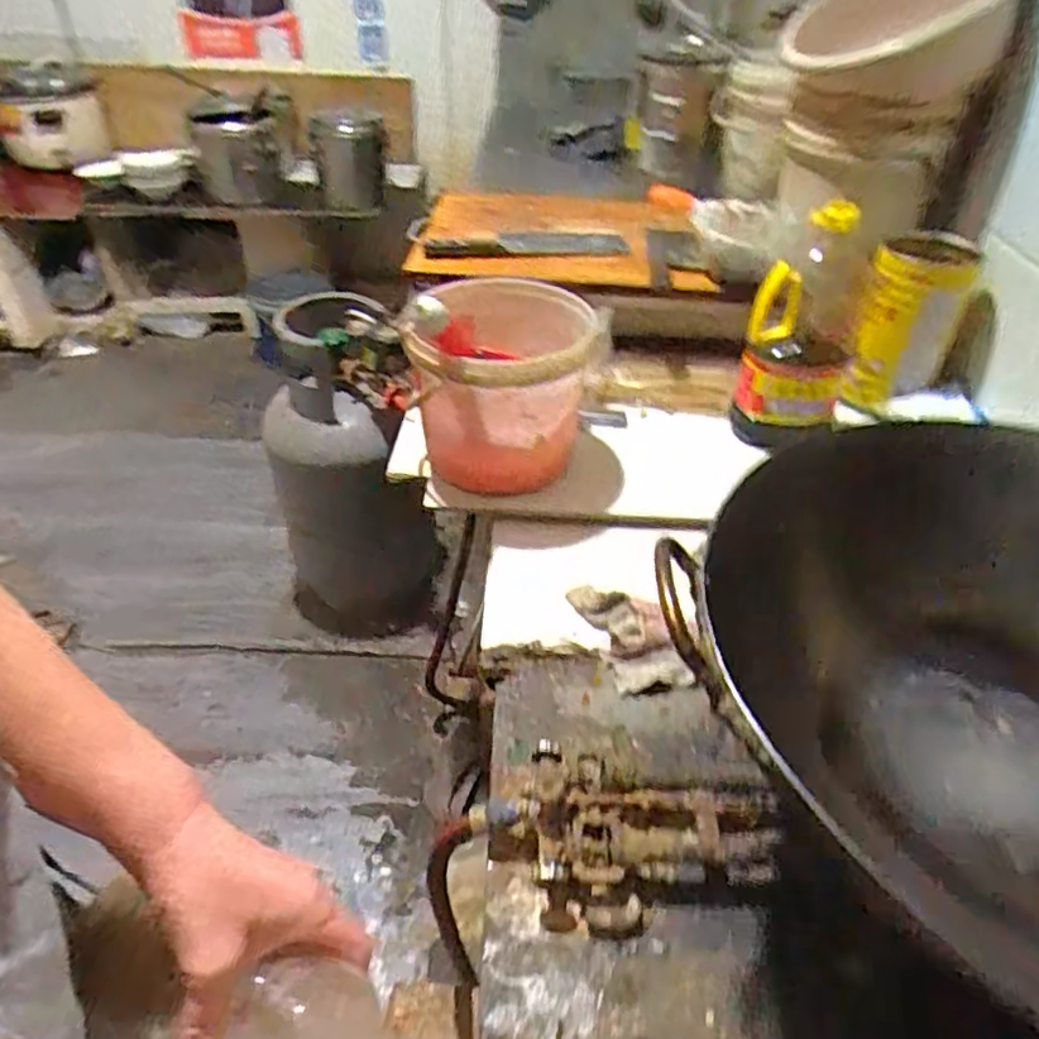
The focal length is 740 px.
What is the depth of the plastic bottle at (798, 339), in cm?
99.4
